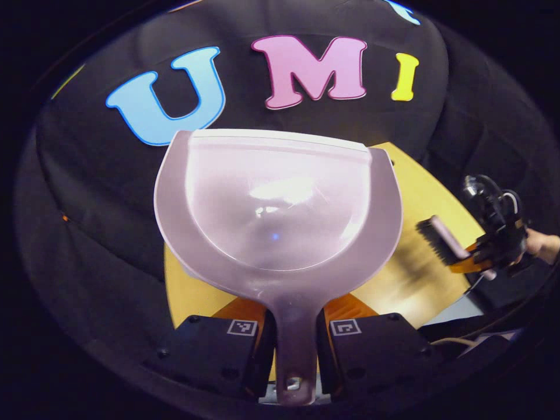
Q1. Looking at this photo, what's the depth of the point at (349, 252)? Give it in cm.
A1. Approximately 14.0 cm

Q2. The point at (245, 170) is how far from the camera? Give it in cm.
A2. Approximately 15.5 cm

Q3. In this picture, how far from the camera is the point at (196, 177)? Give it in cm.
A3. Approximately 14.7 cm

Q4. Report the depth value at the point at (299, 181). Give it in cm.
A4. Approximately 15.9 cm

